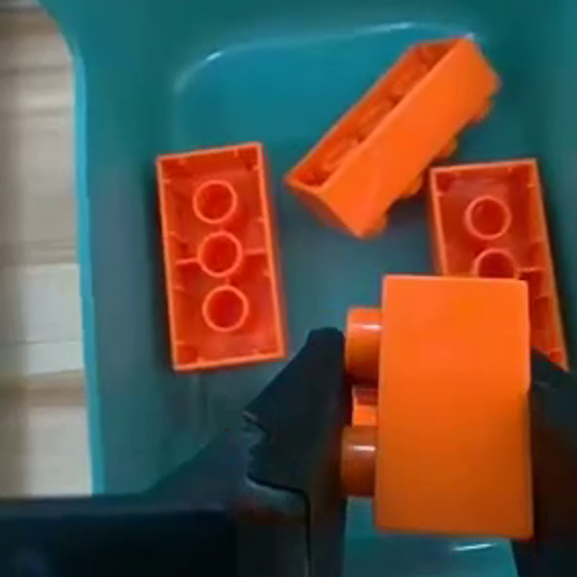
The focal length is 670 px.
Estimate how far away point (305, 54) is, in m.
0.227
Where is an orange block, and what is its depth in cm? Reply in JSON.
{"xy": [447, 406], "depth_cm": 8.3}
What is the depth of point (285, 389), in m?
0.082
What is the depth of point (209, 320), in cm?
18.7
